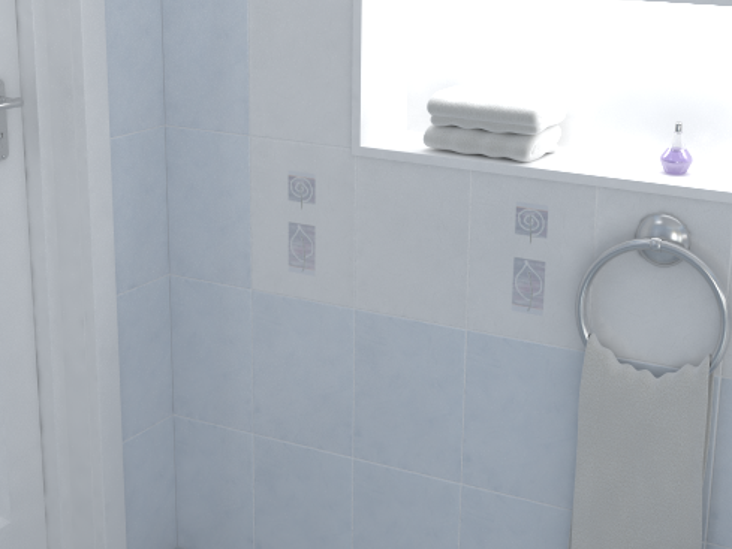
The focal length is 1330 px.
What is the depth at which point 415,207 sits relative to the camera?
2.60 m

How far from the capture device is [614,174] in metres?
2.41

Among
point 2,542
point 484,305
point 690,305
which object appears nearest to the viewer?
point 690,305

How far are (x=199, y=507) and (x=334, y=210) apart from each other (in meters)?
0.83

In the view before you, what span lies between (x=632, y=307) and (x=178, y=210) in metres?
1.03

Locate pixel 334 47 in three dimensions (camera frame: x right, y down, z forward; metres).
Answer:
(-0.06, -0.45, 2.60)

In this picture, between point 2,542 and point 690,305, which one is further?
point 2,542

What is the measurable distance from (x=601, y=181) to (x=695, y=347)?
35cm

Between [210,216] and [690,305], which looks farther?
[210,216]

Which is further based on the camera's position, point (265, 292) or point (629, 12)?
point (265, 292)

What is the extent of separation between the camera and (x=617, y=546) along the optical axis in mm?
2479

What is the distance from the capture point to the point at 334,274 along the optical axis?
2.73 meters

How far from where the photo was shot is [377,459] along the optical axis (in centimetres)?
279

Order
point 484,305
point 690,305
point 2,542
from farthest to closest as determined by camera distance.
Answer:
1. point 2,542
2. point 484,305
3. point 690,305

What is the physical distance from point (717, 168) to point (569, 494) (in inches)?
27.3

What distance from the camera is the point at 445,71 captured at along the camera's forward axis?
2707 millimetres

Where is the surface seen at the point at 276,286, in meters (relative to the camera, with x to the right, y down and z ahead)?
(-0.19, 0.03, 2.81)

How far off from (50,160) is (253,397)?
68cm

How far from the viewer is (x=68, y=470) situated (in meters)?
2.85

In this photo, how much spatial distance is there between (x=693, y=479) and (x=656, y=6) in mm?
877

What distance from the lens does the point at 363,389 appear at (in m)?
2.77

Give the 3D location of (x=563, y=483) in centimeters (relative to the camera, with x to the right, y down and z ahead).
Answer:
(39, 41, 259)

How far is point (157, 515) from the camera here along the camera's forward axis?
305cm
